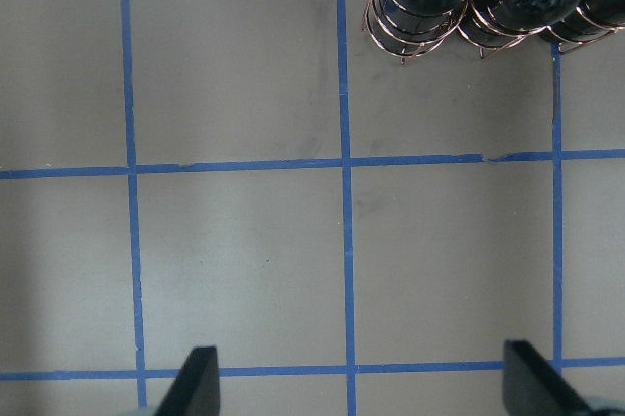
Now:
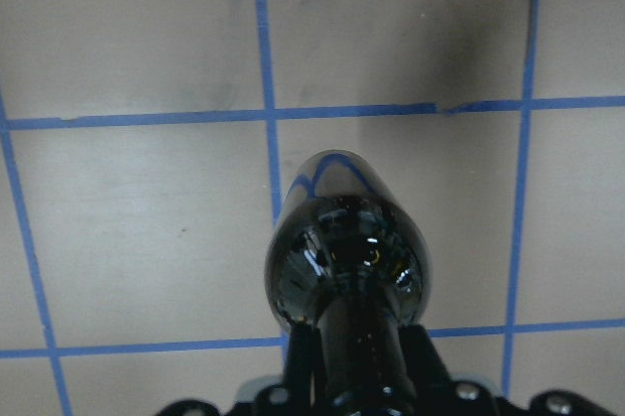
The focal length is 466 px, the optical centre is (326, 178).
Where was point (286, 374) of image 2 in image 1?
on the gripper
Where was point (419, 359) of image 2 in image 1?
on the gripper
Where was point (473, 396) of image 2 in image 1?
on the gripper
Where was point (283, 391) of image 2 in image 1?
on the gripper
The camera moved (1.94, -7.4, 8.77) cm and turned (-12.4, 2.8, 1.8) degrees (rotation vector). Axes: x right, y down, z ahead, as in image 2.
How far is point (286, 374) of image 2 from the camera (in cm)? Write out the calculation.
Match in image 1: it moves with the camera, so can't triangulate
Estimated depth ≈ 12.5 cm
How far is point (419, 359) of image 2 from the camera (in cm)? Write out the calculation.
Match in image 1: it moves with the camera, so can't triangulate
Estimated depth ≈ 13.3 cm
